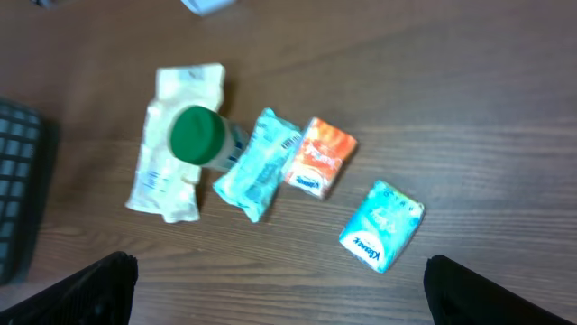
the green-lidded jar est. width = 60 mm.
the orange packet at (327, 145) est. width = 46 mm.
the teal packet at (377, 233) est. width = 54 mm.
the green-lidded jar major axis length = 87 mm.
physical length of the orange packet at (327, 145) = 73 mm.
